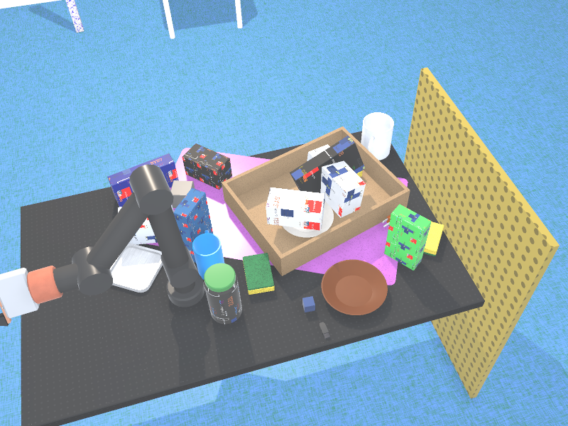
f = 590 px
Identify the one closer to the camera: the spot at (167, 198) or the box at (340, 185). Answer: Comparing how far the spot at (167, 198) and the box at (340, 185) are from the camera, the nearer is the spot at (167, 198).
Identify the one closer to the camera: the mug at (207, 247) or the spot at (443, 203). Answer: Comparing how far the mug at (207, 247) and the spot at (443, 203) are from the camera, the nearer is the mug at (207, 247).
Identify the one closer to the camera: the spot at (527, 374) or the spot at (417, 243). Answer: Comparing how far the spot at (527, 374) and the spot at (417, 243) are from the camera, the nearer is the spot at (417, 243).
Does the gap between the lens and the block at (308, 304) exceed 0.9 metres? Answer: yes
